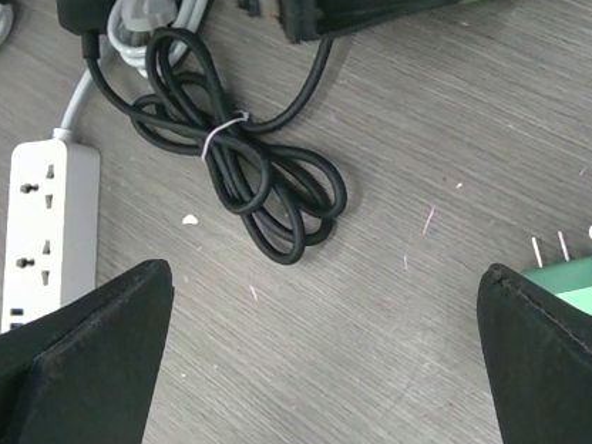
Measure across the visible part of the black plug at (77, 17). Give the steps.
Real span: about 3.3 cm
Edge pixels: (59, 17), (107, 17)
Span in the image = 107 - 59 = 48 px
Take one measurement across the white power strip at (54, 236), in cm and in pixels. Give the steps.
Real span: about 5.7 cm
Edge pixels: (8, 235), (96, 238)
Span in the image = sqrt((96 - 8)^2 + (238 - 235)^2) = 88 px
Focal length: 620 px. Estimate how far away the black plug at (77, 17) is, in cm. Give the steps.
Depth = focal length * real span / span in the image = 620 * 3.3 / 48 = 42.6 cm
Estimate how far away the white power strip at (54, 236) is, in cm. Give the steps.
Depth = focal length * real span / span in the image = 620 * 5.7 / 88 = 40.2 cm
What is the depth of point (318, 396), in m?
0.348
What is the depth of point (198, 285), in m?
0.384
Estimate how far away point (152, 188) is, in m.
0.405
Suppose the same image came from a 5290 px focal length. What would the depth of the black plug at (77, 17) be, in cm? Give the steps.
Depth = focal length * real span / span in the image = 5290 * 3.3 / 48 = 363.7 cm
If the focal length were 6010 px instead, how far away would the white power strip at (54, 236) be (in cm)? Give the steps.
Depth = focal length * real span / span in the image = 6010 * 5.7 / 88 = 389.3 cm
